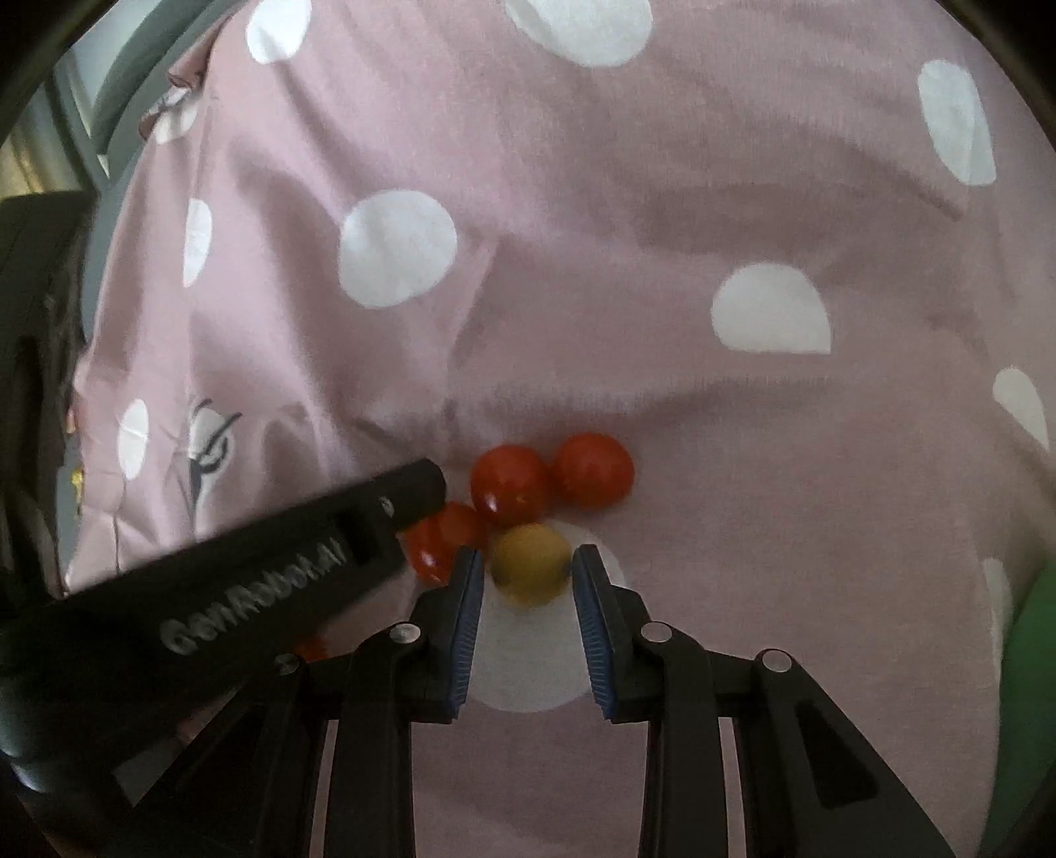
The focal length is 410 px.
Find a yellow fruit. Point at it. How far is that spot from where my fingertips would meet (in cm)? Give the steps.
Where the fingertips would meet: pixel (529, 563), depth ≈ 12.9 cm
Yellow fruit: pixel (532, 563), depth ≈ 11.8 cm
Forward = object depth - fingertip depth = 11.8 - 12.9 = -1.1 cm
Right of the fingertips ≈ 0.1 cm
Down from the fingertips ≈ -0.3 cm
Straight-line distance = sqrt(forward^2 + right^2 + down^2) = sqrt((-1.1)^2 + 0.1^2 + (-0.3)^2) = 1.1 cm
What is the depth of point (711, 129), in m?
0.120
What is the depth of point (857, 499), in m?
0.106
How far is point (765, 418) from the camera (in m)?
0.132
